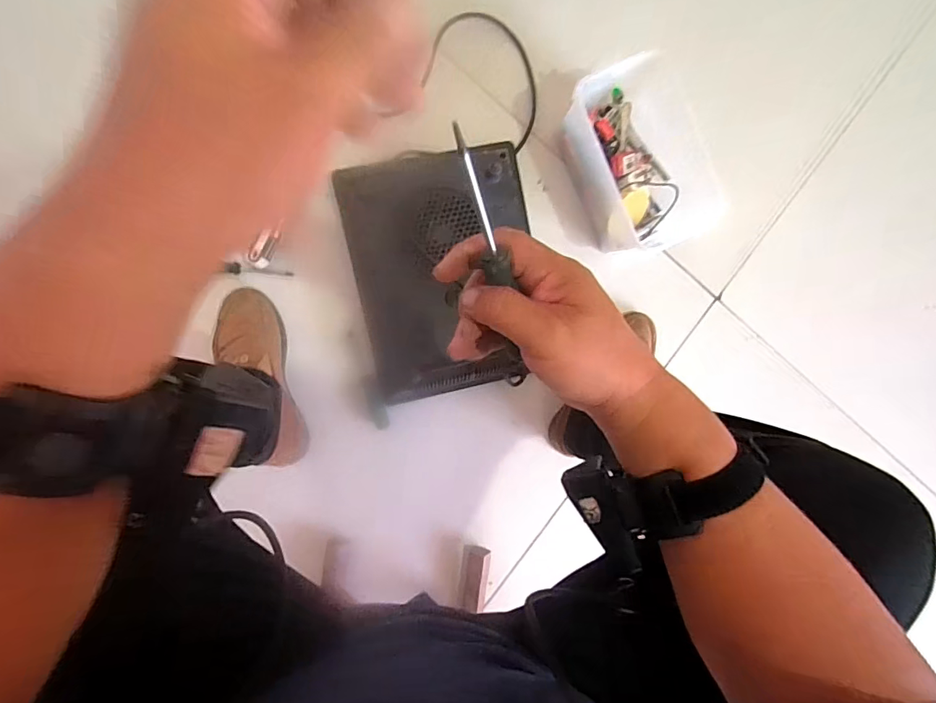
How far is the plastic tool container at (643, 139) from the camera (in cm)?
69.4
